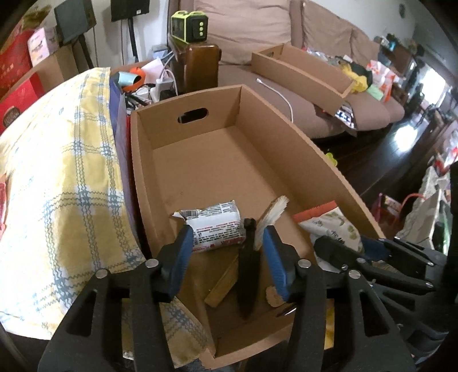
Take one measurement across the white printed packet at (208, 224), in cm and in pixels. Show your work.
Real size: about 5.8 cm
Edge pixels: (205, 208), (214, 248)
Size in pixels = sqrt((214 - 205)^2 + (248 - 208)^2) = 41 px
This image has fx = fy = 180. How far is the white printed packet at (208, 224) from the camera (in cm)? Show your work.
Distance from the camera = focal length * real size / size in pixels = 180 * 5.8 / 41 = 25.5 cm
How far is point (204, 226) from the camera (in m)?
0.23
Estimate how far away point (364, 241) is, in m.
0.12
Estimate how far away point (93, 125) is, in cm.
11.9
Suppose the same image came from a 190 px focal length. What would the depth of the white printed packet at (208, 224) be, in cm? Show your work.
Distance from the camera = focal length * real size / size in pixels = 190 * 5.8 / 41 = 26.9 cm
